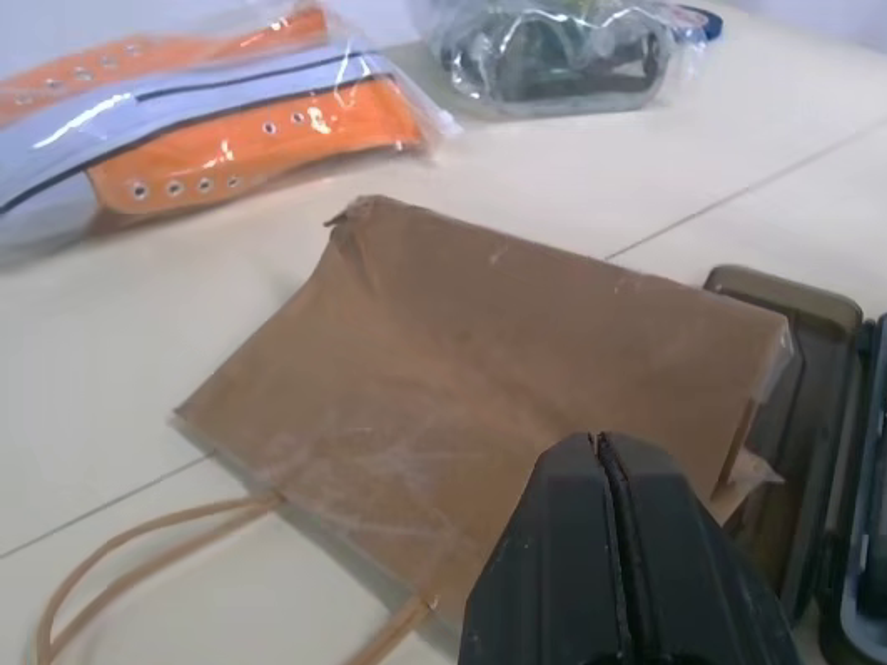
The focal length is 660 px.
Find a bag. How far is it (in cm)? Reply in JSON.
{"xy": [501, 385], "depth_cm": 23.1}
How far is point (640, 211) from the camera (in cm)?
40.0
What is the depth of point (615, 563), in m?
0.065
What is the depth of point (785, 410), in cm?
27.1
